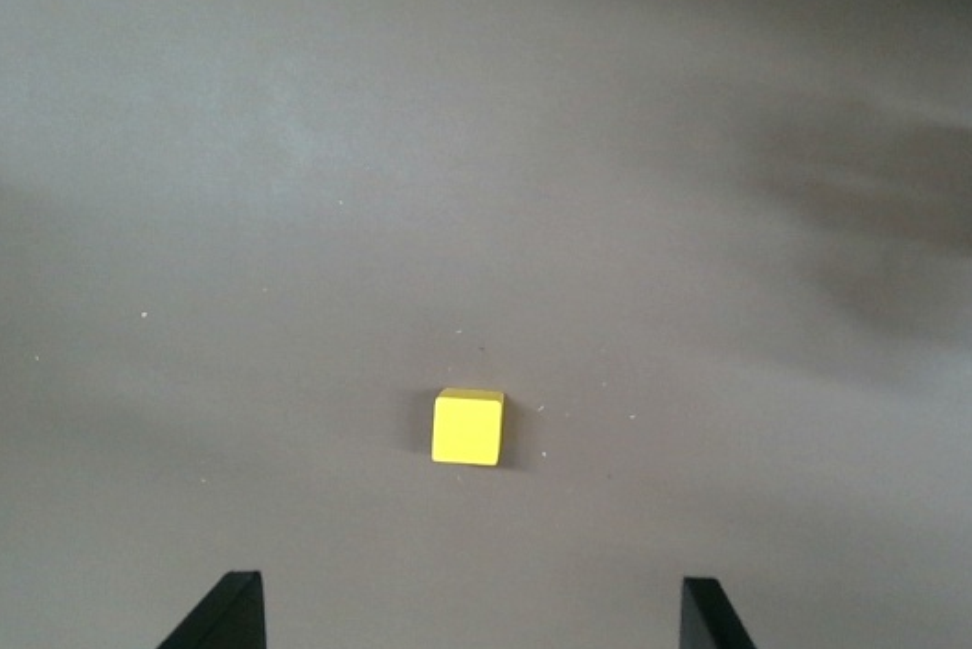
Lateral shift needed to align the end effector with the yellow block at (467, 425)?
3.0cm to the left
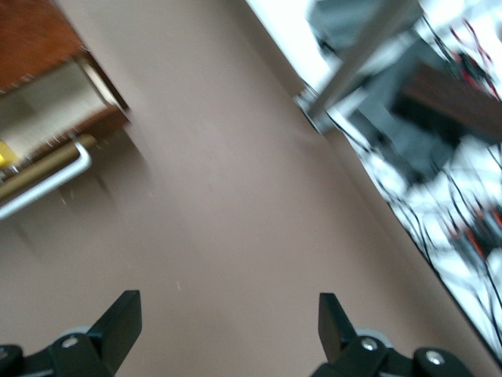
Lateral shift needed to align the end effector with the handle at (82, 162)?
24.8cm to the left
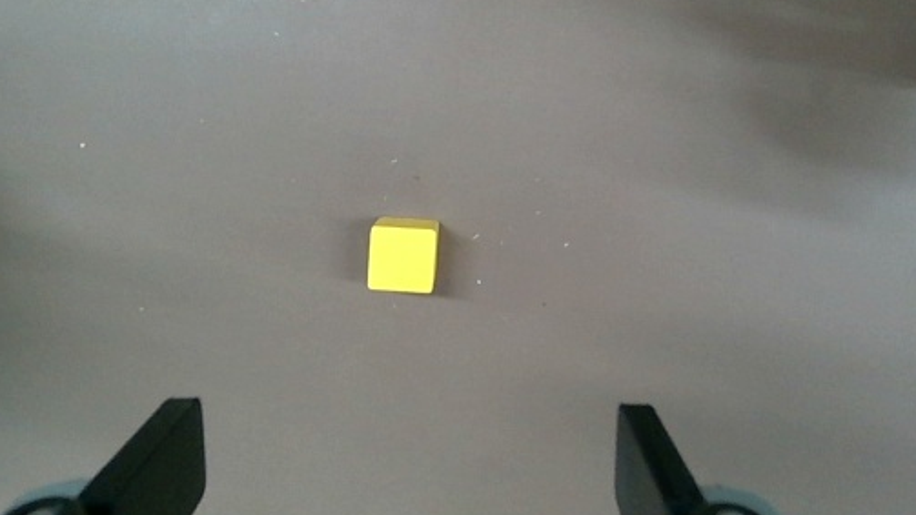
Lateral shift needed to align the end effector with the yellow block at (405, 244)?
3.0cm to the left
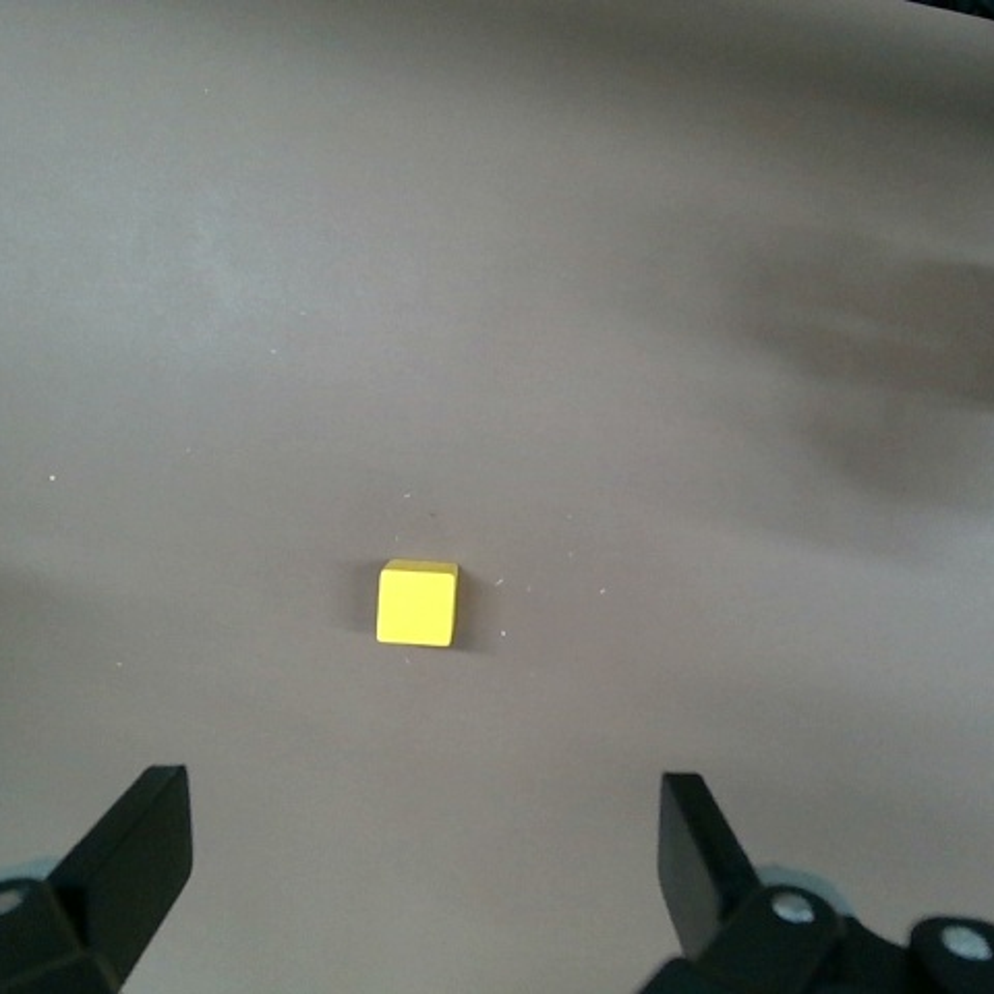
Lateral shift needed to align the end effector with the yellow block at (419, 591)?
3.0cm to the left
